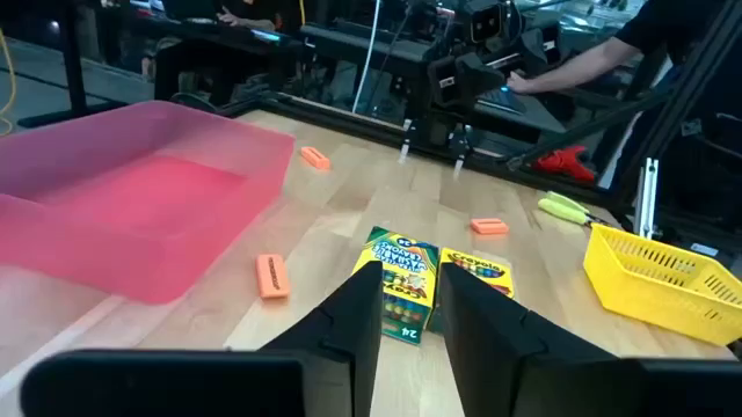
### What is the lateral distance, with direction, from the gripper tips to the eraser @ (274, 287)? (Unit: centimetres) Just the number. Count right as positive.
-9.4

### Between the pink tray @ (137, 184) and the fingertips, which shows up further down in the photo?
The fingertips.

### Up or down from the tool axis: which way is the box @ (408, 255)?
down

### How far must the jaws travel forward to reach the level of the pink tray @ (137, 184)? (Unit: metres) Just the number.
0.299

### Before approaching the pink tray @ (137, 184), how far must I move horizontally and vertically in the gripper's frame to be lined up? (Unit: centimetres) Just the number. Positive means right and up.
[-27.3, -5.6]

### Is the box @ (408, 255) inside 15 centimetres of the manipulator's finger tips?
No.

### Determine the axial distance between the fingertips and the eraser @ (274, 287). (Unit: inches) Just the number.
6.9

